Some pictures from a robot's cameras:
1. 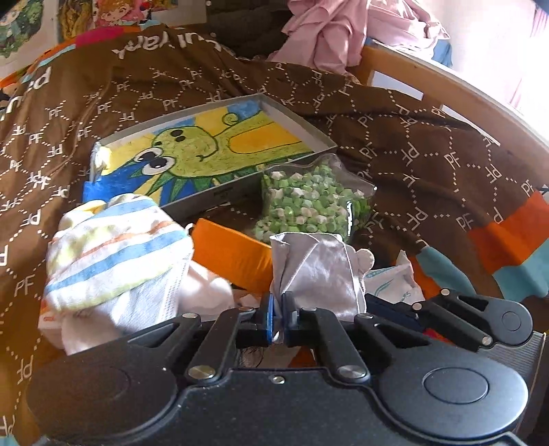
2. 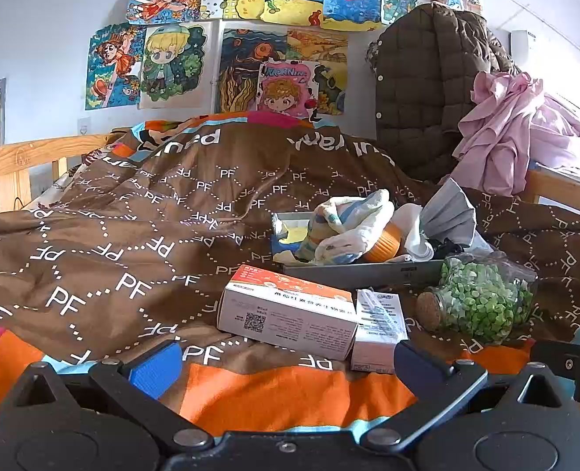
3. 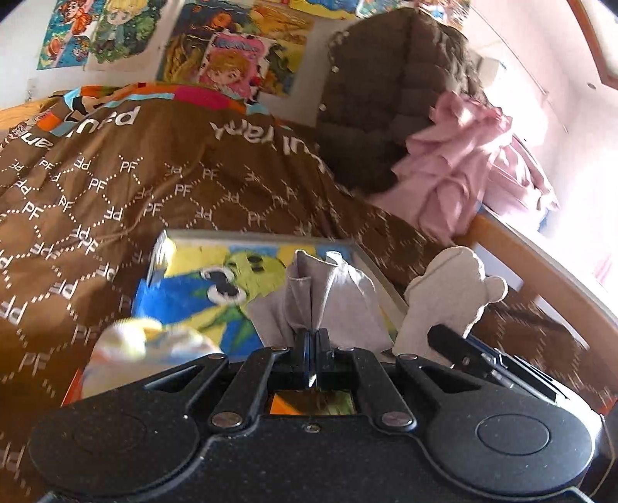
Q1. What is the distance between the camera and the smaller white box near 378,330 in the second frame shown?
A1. That's 30.5 cm.

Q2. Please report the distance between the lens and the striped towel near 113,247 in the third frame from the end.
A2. Its depth is about 15.2 cm.

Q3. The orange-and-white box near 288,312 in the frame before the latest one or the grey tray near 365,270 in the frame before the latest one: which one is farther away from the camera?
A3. The grey tray, by depth.

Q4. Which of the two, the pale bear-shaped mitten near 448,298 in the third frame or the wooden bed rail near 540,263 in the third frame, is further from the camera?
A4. The wooden bed rail sits farther back.

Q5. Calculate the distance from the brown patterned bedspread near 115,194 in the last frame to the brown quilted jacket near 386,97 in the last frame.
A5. It's about 73.0 cm.

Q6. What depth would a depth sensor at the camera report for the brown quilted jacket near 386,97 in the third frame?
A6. Close to 71.2 cm.

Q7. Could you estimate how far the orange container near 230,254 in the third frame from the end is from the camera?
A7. Roughly 21.2 cm from the viewpoint.

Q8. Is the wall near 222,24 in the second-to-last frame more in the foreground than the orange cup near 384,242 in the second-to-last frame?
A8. No.

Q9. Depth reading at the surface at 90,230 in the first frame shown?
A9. It's 16.5 cm away.

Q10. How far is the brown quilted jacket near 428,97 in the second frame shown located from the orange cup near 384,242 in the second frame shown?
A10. Best guess: 74.2 cm.

